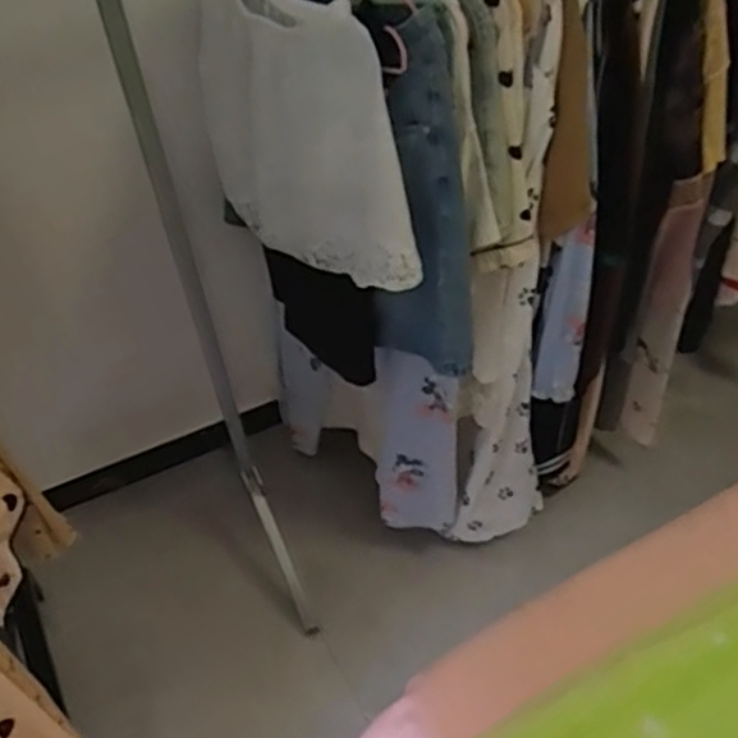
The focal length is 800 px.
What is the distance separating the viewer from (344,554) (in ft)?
5.452

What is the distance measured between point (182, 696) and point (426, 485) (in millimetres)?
604

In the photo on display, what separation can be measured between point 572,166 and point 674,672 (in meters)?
0.628

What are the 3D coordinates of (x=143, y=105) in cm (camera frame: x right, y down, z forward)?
(-33.3, -39.0, 117.7)

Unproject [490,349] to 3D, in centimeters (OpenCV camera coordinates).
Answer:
(18.5, -2.9, 123.8)

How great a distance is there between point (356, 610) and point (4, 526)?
2.408ft

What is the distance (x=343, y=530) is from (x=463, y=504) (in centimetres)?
30.8

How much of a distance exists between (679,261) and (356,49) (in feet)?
2.387

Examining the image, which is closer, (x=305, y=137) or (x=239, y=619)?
(x=305, y=137)

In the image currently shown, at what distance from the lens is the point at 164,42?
126.7 centimetres

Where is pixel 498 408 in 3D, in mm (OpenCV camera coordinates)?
(209, 64, 1315)

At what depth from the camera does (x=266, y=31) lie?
3.359ft

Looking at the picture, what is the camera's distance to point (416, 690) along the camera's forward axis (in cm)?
86.4

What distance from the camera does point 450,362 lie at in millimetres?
1127

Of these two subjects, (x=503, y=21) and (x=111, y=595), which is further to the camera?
(x=111, y=595)

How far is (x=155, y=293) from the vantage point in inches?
73.48

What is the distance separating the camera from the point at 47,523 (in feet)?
4.123

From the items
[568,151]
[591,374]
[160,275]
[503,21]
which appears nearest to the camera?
[503,21]

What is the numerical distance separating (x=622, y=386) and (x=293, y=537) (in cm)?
74.0

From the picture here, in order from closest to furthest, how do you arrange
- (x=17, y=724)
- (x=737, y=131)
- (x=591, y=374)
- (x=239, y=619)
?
1. (x=17, y=724)
2. (x=737, y=131)
3. (x=591, y=374)
4. (x=239, y=619)

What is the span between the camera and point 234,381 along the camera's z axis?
1.763 m

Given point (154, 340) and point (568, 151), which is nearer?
point (568, 151)

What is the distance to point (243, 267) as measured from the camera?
156.4 cm
